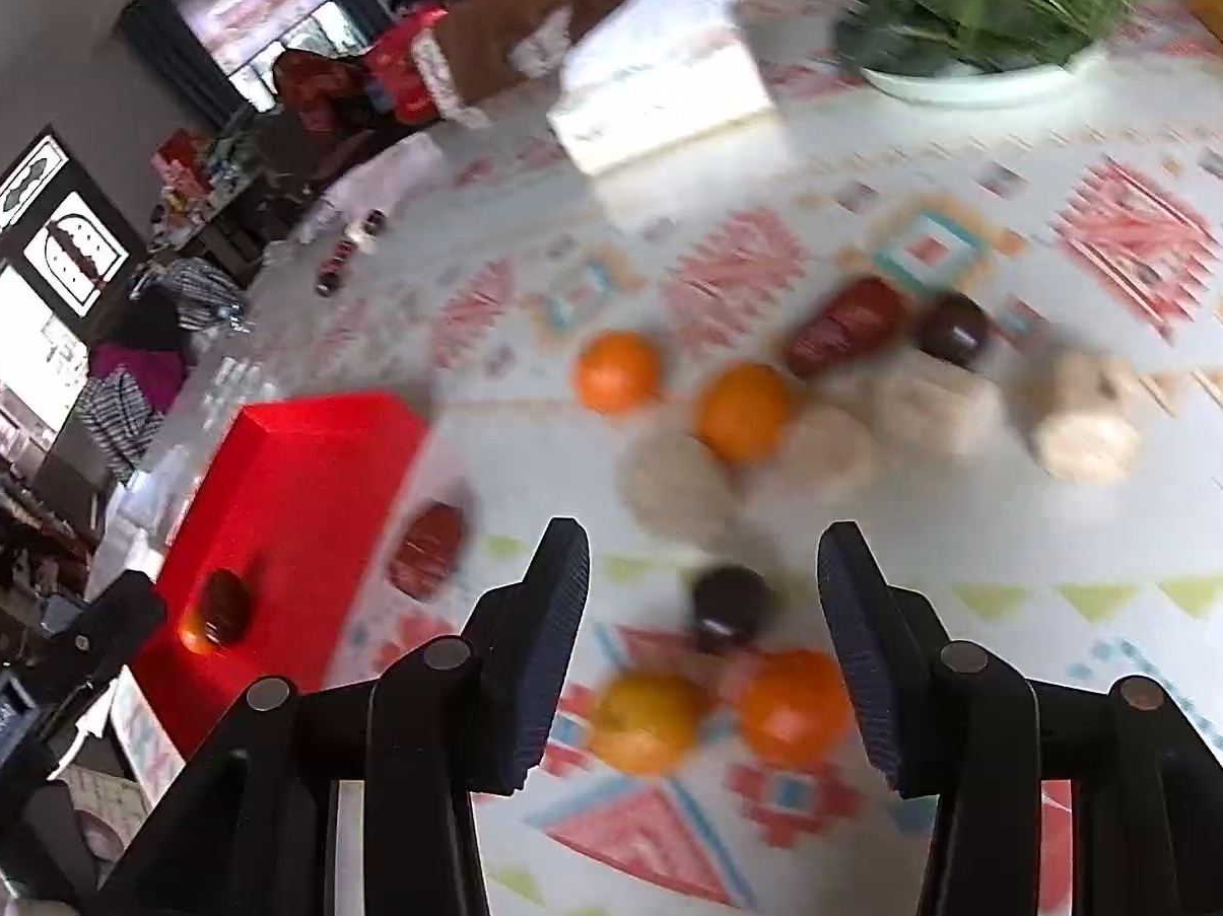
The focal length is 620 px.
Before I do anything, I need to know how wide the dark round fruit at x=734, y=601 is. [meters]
0.024 meters
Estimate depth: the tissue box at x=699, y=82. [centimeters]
36.8 centimeters
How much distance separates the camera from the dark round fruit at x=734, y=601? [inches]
6.6 inches
